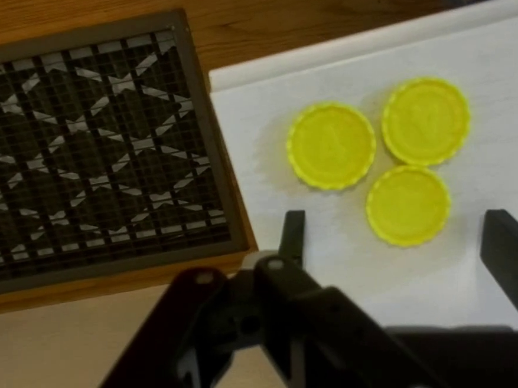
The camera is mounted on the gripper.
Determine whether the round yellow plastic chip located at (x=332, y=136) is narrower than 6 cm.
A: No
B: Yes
B: Yes
